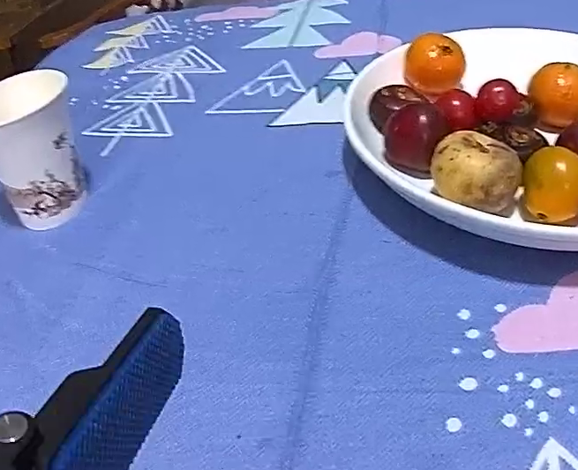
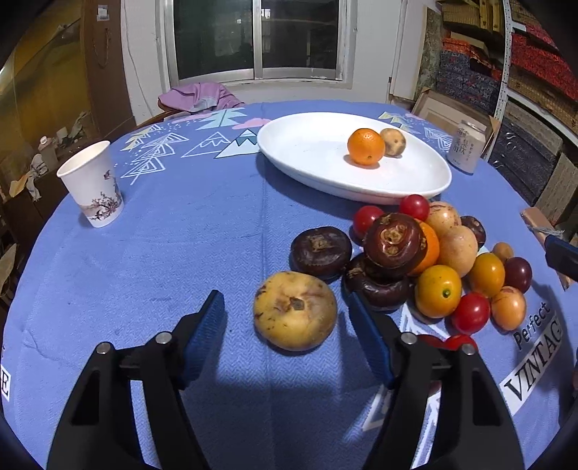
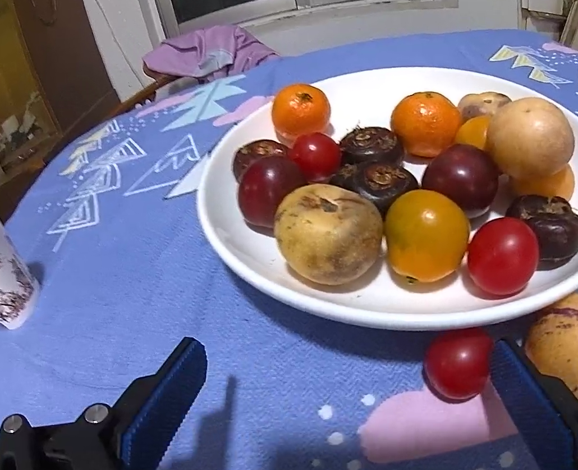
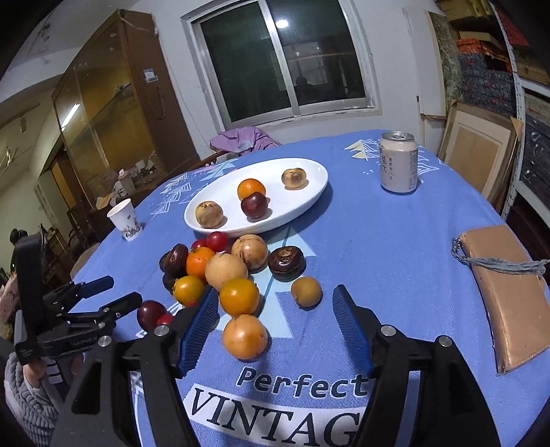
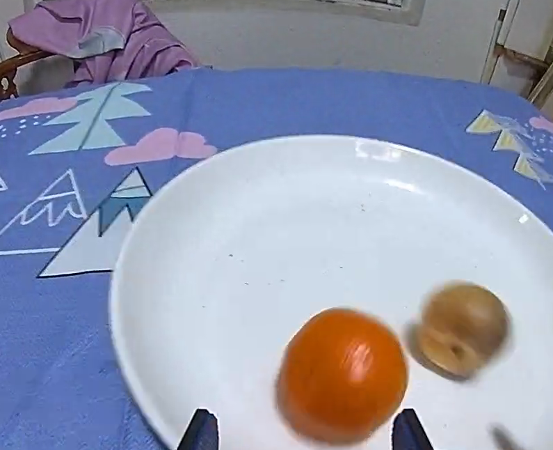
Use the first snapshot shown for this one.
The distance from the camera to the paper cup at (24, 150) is 11.5 in.
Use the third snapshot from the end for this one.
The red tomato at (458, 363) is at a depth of 4.0 in.
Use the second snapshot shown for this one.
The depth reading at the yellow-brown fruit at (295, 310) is 4.0 in.
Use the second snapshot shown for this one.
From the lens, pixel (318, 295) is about 4.3 in away.
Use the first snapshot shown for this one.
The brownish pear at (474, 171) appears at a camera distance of 9.7 in.
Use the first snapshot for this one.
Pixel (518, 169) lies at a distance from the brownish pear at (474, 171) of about 1.0 in.
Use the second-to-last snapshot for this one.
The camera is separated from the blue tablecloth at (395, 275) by 7.3 in.
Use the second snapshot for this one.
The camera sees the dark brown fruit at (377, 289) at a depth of 5.0 in.
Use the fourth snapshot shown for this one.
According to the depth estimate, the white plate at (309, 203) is 10.9 in from the camera.
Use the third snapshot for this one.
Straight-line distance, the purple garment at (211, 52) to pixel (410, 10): 29.3 in.
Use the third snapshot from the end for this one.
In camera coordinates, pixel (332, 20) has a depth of 43.0 in.
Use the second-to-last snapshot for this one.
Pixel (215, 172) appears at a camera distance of 23.7 in.
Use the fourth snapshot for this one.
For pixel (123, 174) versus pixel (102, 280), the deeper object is pixel (123, 174).
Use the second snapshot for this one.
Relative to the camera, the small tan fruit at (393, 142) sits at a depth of 10.9 in.
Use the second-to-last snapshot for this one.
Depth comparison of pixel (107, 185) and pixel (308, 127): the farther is pixel (107, 185).
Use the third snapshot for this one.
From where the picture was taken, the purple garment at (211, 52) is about 35.3 in away.
